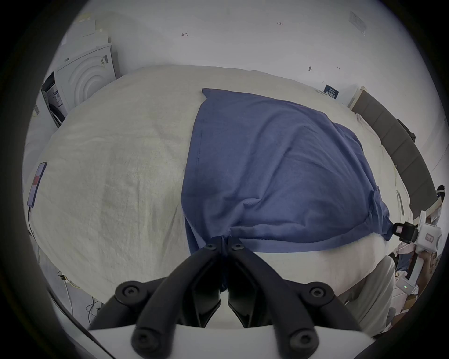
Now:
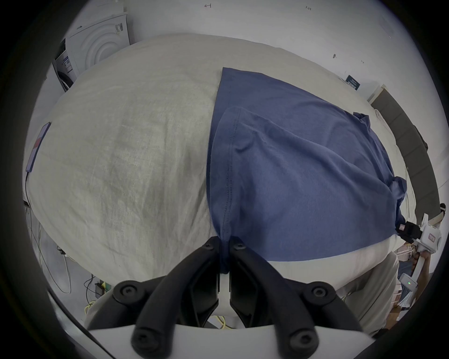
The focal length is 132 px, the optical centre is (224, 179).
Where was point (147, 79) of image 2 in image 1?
[123, 133]
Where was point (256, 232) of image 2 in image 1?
hidden
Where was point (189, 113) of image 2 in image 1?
[155, 173]
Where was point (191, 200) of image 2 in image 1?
[159, 249]
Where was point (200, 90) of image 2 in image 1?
[165, 145]
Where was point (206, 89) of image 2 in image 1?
[171, 144]
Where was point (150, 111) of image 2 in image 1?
[125, 171]
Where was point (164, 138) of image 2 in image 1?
[137, 199]
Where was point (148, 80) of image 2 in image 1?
[124, 133]
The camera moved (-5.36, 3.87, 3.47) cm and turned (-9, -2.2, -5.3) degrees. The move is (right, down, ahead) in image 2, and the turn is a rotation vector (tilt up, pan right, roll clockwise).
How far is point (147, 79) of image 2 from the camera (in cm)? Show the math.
In image 1: (123, 133)
Lens distortion: too large to triangulate
Estimated depth ≈ 18.7 cm
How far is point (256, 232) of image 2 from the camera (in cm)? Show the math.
In image 1: hidden, so can't triangulate
Estimated depth ≈ 12.7 cm
